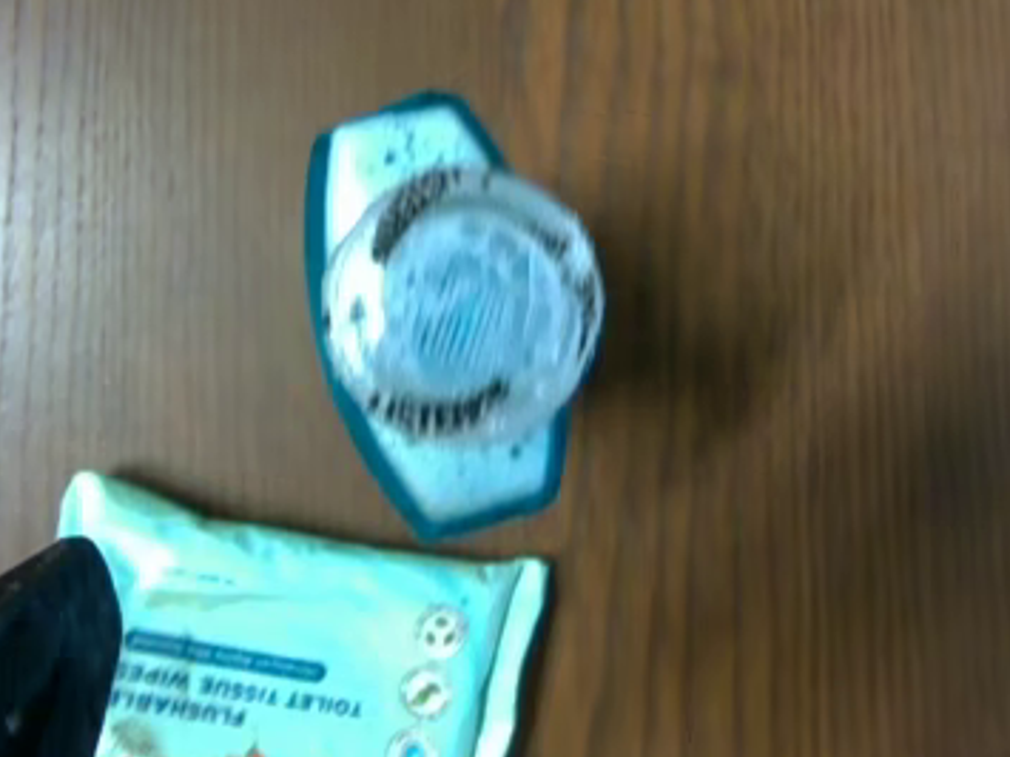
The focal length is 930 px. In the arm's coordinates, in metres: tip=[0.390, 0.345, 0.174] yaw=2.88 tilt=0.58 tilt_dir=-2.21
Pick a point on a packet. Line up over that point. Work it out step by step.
Packet: pixel (322, 655)
Spot straight below the gripper: (412, 437)
Gap right in the image ≈ -0.023 m
Gap up in the image ≈ -0.054 m
Image right, in the arm's axes = (cos(yaw), sin(yaw)) = (cos(2.88), sin(2.88)) = (-0.966, 0.259)
Image up, in the arm's axes = (-sin(yaw), cos(yaw)) = (-0.259, -0.966)
Move = gap right × image right + gap up × image up = -0.023 × (-0.966, 0.259) + (-0.054) × (-0.259, -0.966) = (0.036, 0.046) m
Goal = tip + move = (0.390, 0.345) + (0.036, 0.046) = (0.426, 0.391) m
Distance to move = √(0.036² + 0.046²) = 0.058 m
Lined up before the move (within 0.02 m)? 0.058 ≥ 0.02, so no
